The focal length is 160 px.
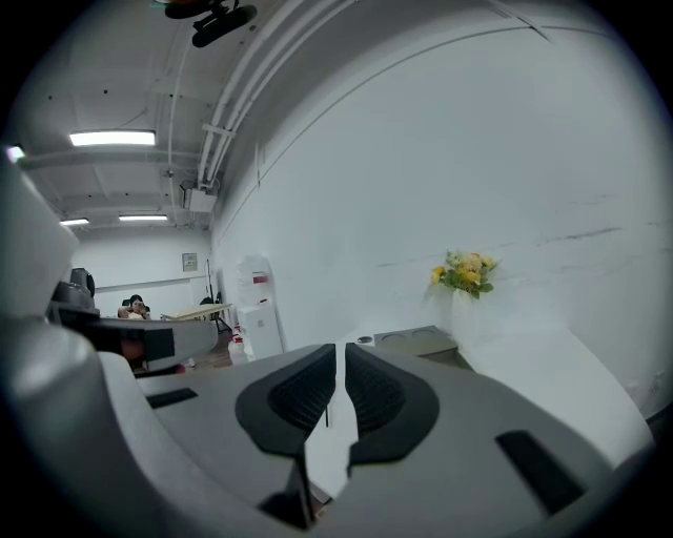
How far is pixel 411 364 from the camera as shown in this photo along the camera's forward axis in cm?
7.6

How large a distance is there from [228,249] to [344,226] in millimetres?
2595

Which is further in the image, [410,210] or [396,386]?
[410,210]

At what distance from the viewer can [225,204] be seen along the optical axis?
8.560 ft

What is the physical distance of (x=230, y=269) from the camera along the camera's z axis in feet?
8.088

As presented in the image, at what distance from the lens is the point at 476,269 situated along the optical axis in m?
0.358

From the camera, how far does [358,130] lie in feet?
2.210

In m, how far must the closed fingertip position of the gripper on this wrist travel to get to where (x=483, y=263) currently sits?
0.531

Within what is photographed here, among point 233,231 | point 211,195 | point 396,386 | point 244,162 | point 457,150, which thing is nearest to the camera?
point 396,386

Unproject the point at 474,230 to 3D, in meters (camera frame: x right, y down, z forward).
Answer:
(0.449, -0.132, 0.428)

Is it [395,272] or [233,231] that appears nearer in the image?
[395,272]

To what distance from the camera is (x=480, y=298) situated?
0.432m

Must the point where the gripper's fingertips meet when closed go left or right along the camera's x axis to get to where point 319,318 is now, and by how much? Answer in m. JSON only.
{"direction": "left", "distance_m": 0.120}

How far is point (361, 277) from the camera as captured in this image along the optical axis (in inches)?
29.50

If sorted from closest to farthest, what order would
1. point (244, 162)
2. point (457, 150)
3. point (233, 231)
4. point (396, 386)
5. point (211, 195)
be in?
1. point (396, 386)
2. point (457, 150)
3. point (244, 162)
4. point (233, 231)
5. point (211, 195)

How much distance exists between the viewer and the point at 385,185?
624 mm

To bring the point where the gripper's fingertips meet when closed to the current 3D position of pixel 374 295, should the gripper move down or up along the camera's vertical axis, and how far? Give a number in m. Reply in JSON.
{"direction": "down", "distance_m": 0.062}

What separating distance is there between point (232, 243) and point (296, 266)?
6.067ft

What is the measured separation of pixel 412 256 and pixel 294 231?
0.806 m

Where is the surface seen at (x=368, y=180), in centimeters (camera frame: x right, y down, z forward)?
(13.5, -41.7, 67.3)

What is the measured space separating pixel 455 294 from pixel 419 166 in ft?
1.614

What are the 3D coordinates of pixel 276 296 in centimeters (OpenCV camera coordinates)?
(-55.9, 23.5, 134.9)

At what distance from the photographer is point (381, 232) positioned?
662 millimetres

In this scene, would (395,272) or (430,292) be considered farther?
(395,272)

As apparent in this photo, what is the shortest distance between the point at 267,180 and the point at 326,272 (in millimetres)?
1174

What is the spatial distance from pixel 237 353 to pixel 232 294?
1592 mm

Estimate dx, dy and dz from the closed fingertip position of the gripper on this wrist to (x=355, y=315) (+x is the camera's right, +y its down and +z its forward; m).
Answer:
(0.092, 0.176, 0.679)
